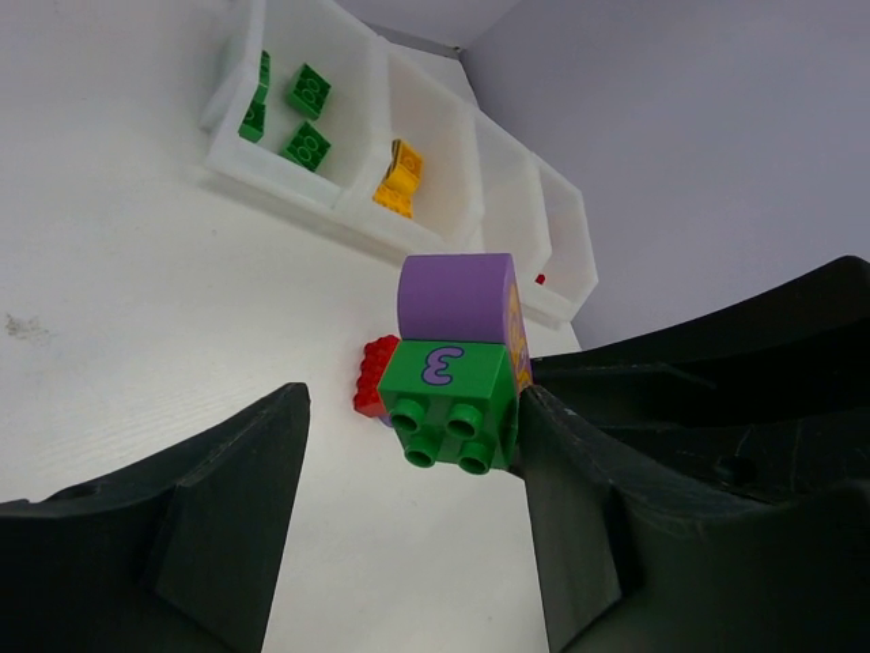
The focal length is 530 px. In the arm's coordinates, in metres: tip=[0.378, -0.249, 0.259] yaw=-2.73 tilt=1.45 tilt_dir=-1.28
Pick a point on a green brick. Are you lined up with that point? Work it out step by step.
Green brick: pixel (449, 395)
Going straight down, the gripper lands at: (410, 395)
Gap right in the image ≈ -0.005 m, after correcting for the viewing angle (in raw pixels, the point is right of the landing spot)
Gap up in the image ≈ -0.007 m
Image right, in the arm's axes = (cos(yaw), sin(yaw)) = (cos(-2.73), sin(-2.73)) = (-0.916, -0.400)
Image up, in the arm's axes = (-sin(yaw), cos(yaw)) = (0.400, -0.916)
Move = gap right × image right + gap up × image up = -0.005 × (-0.916, -0.400) + (-0.007) × (0.400, -0.916) = (0.002, 0.008) m
Target = tip + move = (0.378, -0.249) + (0.002, 0.008) = (0.380, -0.241) m
Distance to move = √(0.002² + 0.008²) = 0.008 m
Lined up (within 0.02 m)? 0.008 < 0.02, so yes
